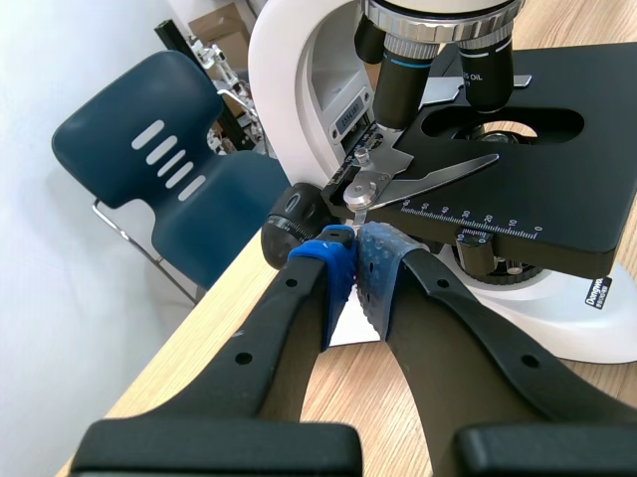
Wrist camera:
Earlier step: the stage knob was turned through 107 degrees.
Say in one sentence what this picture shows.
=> A gripper with blue-tipped fingers is closed near the stage of a white and black microscope on a wooden table, with a chair behind it.
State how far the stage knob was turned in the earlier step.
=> 107 degrees
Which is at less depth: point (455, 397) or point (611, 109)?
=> Looking at point (455, 397) and point (611, 109), the camera sits closer to point (455, 397).
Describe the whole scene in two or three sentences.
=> A white microscope with a black stage and black objective lenses stands on a light wood-grain table, and a dark gripper with blue fingertips reaches toward it from the bottom of the view. To the left, beyond the table, is a dark blue chair with slots in its backrest and metal legs. A pale wall fills the left side, and a cardboard box and some metal equipment can be seen near the top.
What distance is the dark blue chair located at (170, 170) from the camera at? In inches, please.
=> From where the picture was taken, the dark blue chair located at (170, 170) is about 46.8 in away.
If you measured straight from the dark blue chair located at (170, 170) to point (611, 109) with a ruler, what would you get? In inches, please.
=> The actual distance between the dark blue chair located at (170, 170) and point (611, 109) is close to 46.6 in.
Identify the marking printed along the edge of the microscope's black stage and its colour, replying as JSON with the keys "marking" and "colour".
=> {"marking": "ruler-like scale with numbers", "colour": "white"}
